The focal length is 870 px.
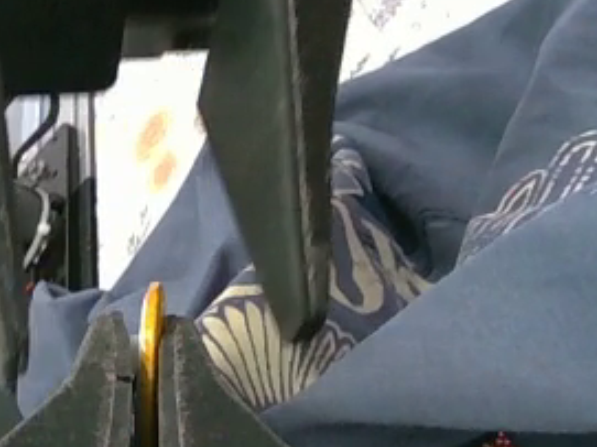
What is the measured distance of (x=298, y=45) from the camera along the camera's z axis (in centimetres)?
15.9

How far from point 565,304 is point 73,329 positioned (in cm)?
26.1

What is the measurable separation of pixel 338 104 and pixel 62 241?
24.5 centimetres

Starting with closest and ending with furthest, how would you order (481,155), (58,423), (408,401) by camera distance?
(58,423) < (408,401) < (481,155)

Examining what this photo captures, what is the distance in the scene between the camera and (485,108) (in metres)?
0.296

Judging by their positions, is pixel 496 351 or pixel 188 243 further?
pixel 188 243

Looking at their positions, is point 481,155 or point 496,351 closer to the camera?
point 496,351

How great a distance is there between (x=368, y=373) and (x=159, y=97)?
37.4 cm

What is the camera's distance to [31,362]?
1.343 ft

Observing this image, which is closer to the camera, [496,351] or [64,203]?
[496,351]

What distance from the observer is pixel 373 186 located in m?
0.294

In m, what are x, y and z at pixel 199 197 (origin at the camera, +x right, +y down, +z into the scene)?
(-0.045, -0.012, 0.392)

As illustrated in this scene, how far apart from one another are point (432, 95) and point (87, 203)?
293 millimetres

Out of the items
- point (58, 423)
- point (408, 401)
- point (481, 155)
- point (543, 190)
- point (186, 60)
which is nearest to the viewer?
point (58, 423)

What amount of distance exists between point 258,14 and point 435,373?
0.249 feet

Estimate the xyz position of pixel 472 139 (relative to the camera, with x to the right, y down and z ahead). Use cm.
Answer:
(5.6, -2.7, 29.6)

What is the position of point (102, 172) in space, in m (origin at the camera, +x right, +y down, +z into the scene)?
(-0.123, -0.032, 0.535)

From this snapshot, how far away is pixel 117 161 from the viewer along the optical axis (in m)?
0.525

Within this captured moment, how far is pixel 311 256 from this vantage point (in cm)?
16.0

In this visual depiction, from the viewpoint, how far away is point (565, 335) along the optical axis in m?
0.167

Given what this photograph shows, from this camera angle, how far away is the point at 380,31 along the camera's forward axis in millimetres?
381

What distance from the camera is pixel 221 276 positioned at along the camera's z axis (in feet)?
1.124

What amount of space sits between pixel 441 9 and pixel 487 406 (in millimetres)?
226
